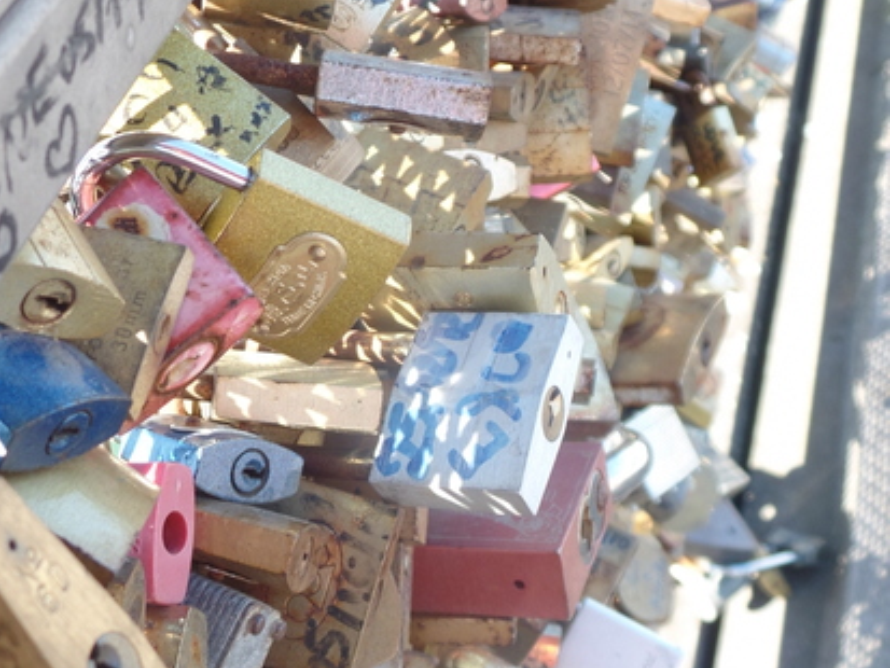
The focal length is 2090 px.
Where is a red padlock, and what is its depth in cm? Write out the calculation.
Position in the image: (210, 270)
Edge pixels: (108, 143), (216, 358)
Size in the image = √((216 - 108)² + (358 - 143)²) = 241 px
Physical size ≈ 4.8 cm
Depth = focal length × physical size / size in the image = 2090 × 4.8 / 241 = 41.6 cm
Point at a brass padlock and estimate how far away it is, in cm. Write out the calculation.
Position in the image: (279, 238)
Edge pixels: (110, 138), (378, 289)
Size in the image = √((378 - 110)² + (289 - 138)²) = 308 px
Physical size ≈ 6.5 cm
Depth = focal length × physical size / size in the image = 2090 × 6.5 / 308 = 44.1 cm
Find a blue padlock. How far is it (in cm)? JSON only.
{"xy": [24, 397], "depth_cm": 36.7}
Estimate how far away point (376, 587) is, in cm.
45.9
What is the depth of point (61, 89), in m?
0.357
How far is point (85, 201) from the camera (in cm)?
42.9
